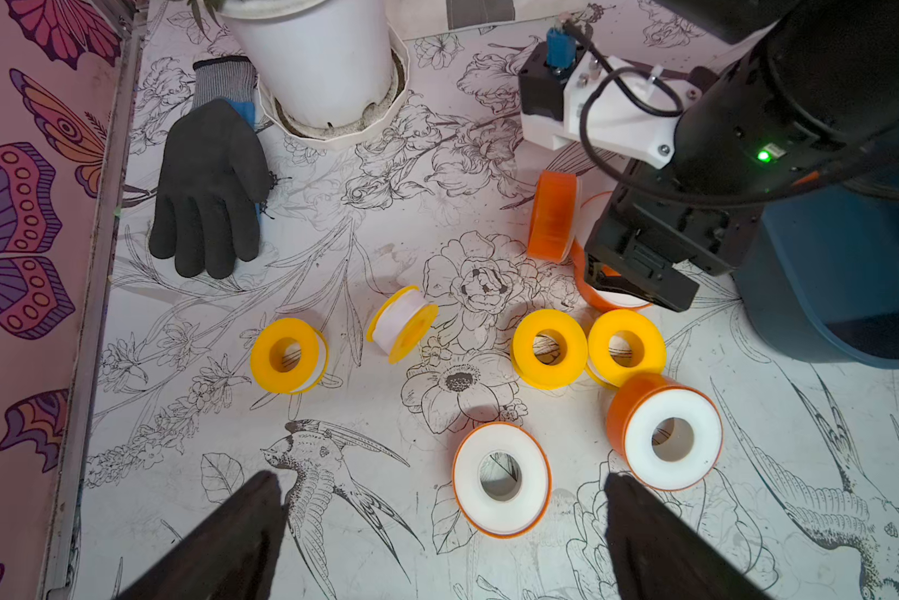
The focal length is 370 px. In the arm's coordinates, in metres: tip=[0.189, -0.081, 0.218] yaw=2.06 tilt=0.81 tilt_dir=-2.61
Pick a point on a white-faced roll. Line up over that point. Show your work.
White-faced roll: at (468, 476)
Going straight down, the gripper lands at: (458, 449)
Gap right in the picture ≈ 0.008 m
Gap up in the picture ≈ -0.018 m
Picture right, in the arm's axes = (cos(yaw), sin(yaw)) = (cos(2.06), sin(2.06)) = (-0.470, 0.883)
Picture up, in the arm's axes = (-sin(yaw), cos(yaw)) = (-0.883, -0.470)
Move = gap right * picture right + gap up * picture up = 0.008 * (-0.470, 0.883) + (-0.018) * (-0.883, -0.470) = (0.012, 0.016) m
Goal = tip + move = (0.189, -0.081) + (0.012, 0.016) = (0.201, -0.065) m
Length of the move = sqrt(0.012^2 + 0.016^2) = 0.02000 m
Lined up before the move (within 0.02 m)? 0.02000 >= 0.02, so no
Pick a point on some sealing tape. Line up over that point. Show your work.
Sealing tape: at (523, 351)
Going straight down, the gripper lands at: (458, 449)
Gap right in the picture ≈ 0.054 m
Gap up in the picture ≈ 0.068 m
Picture right, in the arm's axes = (cos(yaw), sin(yaw)) = (cos(2.06), sin(2.06)) = (-0.470, 0.883)
Picture up, in the arm's axes = (-sin(yaw), cos(yaw)) = (-0.883, -0.470)
Move = gap right * picture right + gap up * picture up = 0.054 * (-0.470, 0.883) + 0.068 * (-0.883, -0.470) = (-0.085, 0.016) m
Goal = tip + move = (0.189, -0.081) + (-0.085, 0.016) = (0.104, -0.065) m
Length of the move = sqrt((-0.085)^2 + 0.016^2) = 0.086 m
Lined up before the move (within 0.02 m)? 0.086 >= 0.02, so no
